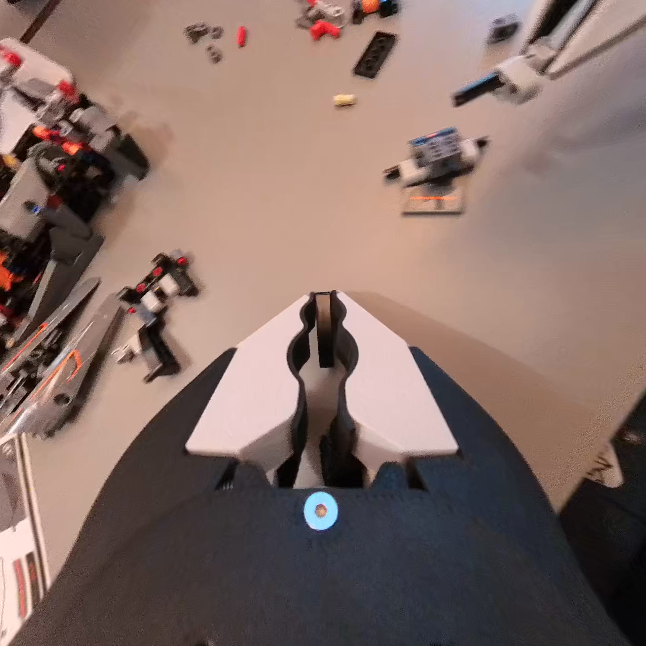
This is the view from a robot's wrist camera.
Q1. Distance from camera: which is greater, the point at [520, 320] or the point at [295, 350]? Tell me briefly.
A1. I think the point at [520, 320].

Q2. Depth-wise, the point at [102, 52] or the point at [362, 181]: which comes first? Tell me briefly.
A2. That would be the point at [362, 181].

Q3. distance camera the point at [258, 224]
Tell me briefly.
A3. Its depth is about 0.18 meters.

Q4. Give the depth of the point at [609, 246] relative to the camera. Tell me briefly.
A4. 0.13 meters.

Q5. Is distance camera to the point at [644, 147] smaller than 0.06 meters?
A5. no

